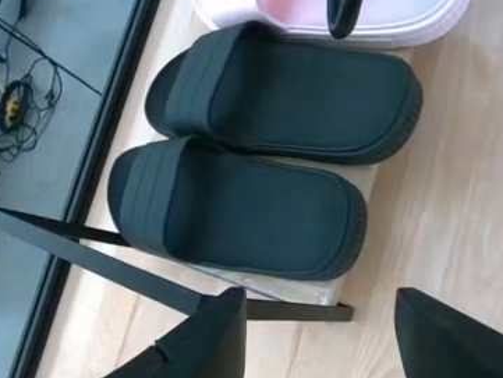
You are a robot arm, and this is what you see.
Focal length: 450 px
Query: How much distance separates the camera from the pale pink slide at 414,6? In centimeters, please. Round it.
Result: about 29 cm
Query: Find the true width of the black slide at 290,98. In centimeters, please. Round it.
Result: about 9 cm
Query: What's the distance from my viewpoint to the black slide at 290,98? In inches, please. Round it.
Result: about 13 in
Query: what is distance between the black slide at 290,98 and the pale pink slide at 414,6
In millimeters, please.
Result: about 100 mm
